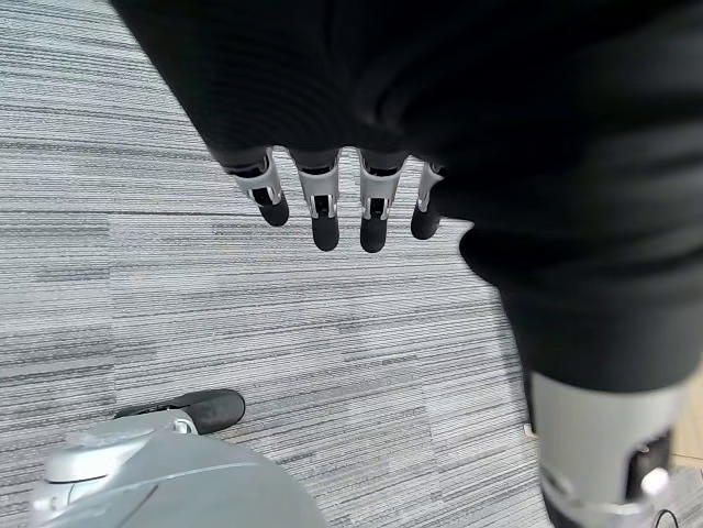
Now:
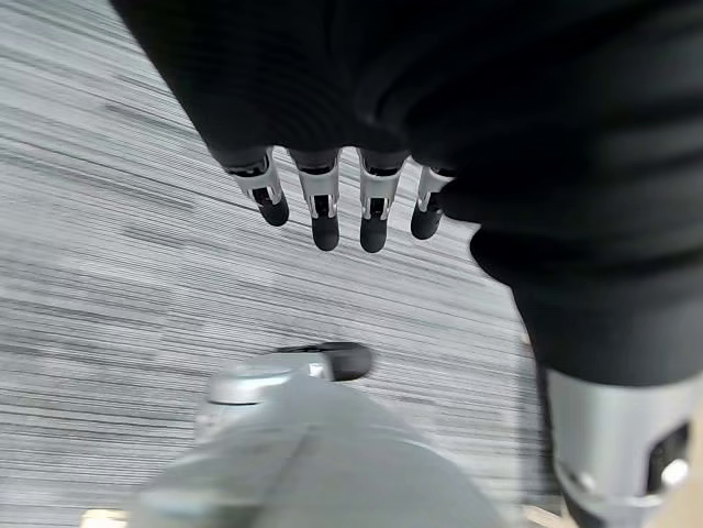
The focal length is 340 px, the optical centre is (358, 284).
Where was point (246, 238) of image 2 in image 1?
[176, 246]
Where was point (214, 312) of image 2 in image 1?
[164, 335]
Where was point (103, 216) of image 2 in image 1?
[9, 266]
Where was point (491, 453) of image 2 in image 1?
[478, 389]
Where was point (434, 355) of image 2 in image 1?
[403, 314]
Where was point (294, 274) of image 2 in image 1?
[240, 273]
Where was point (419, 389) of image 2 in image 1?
[396, 351]
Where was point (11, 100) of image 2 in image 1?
out of view
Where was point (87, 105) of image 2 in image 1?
out of view
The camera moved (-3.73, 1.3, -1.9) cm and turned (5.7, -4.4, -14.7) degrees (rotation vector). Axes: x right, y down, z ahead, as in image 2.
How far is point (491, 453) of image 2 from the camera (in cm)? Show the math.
Match in image 1: (478, 389)
Lens distortion: small
With the camera's turn undone = (478, 389) rotated by (-5.7, 4.4, 14.7) degrees = (476, 464)
Disparity in x = 476 − 491 = -15 px
Pixels from centre = 476 − 358 = 118 px
Depth = (focal length × move right − pixels from centre × move ahead) ÷ disparity = (340 × (-3.73) − 118 × (-1.9)) ÷ (-15) = (-1268.2 − (-224.2)) ÷ (-15) = -1044 ÷ (-15) = 69.6 cm
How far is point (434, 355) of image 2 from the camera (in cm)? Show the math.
Match in image 1: (403, 314)
Lens distortion: small
With the camera's turn undone = (403, 314) rotated by (-5.7, 4.4, 14.7) degrees = (417, 363)
Disparity in x = 417 − 434 = -17 px
Pixels from centre = 417 − 358 = 59 px
Depth = (focal length × move right − pixels from centre × move ahead) ÷ disparity = (340 × (-3.73) − 59 × (-1.9)) ÷ (-17) = (-1268.2 − (-112.1)) ÷ (-17) = -1156.1 ÷ (-17) = 68.0 cm
